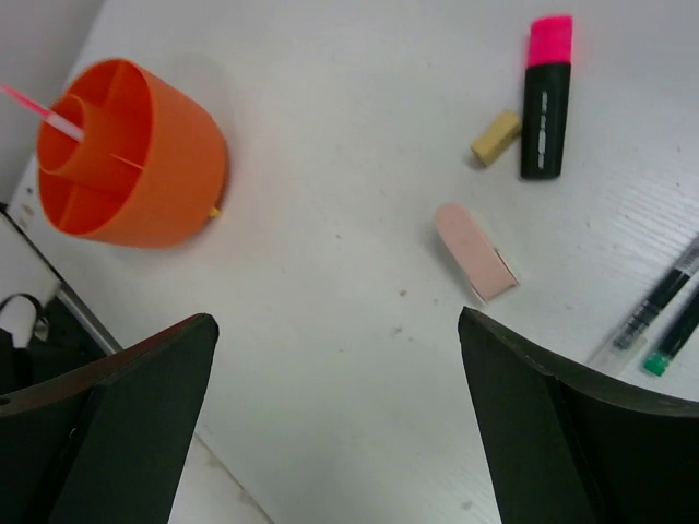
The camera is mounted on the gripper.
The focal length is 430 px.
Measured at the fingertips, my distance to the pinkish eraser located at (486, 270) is 0.140 m.
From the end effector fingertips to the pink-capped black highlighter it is 0.220 m.
